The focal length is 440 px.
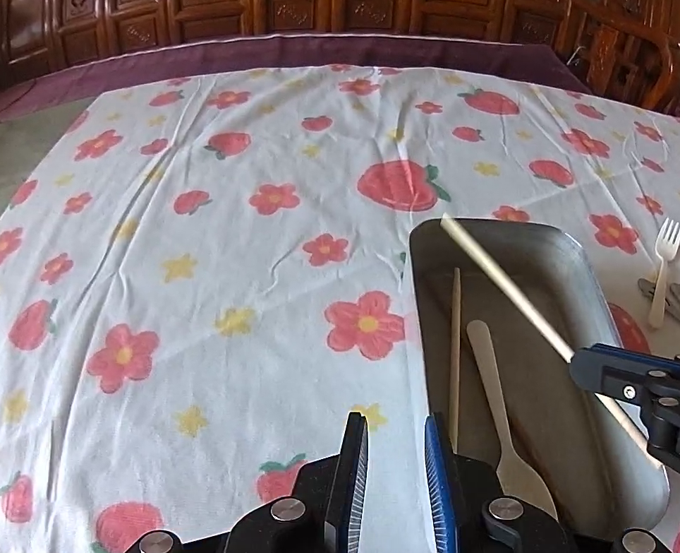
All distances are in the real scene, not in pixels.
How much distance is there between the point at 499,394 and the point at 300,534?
0.191 metres

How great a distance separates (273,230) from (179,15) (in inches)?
44.11

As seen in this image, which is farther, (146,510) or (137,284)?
(137,284)

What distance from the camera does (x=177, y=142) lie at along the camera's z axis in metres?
0.457

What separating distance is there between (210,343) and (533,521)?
0.806 ft

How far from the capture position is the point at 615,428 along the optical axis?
207 mm

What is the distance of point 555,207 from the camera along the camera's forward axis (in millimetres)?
374

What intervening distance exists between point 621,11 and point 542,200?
3.819ft

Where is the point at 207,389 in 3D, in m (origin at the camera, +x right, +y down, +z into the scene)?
(-0.084, 0.068, 0.255)

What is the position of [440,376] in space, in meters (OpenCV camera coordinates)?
(0.061, 0.061, 0.255)

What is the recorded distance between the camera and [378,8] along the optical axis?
3.466 ft

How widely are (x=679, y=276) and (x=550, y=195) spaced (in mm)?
153

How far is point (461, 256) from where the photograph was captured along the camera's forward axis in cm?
29.4

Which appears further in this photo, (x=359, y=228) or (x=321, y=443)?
(x=359, y=228)

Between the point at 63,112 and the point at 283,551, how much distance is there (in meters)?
0.745

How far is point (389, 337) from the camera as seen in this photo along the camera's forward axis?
10.98 inches

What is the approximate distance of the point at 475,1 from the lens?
3.337 feet

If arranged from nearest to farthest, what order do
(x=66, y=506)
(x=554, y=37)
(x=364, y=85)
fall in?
(x=66, y=506)
(x=364, y=85)
(x=554, y=37)

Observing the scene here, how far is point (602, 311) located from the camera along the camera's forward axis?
0.229 metres

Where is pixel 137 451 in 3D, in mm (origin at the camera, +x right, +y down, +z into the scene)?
(-125, 101, 226)

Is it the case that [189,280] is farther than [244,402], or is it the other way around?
[189,280]

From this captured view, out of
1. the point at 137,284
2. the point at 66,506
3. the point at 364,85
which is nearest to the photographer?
the point at 66,506

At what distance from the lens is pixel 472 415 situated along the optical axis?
0.238 m
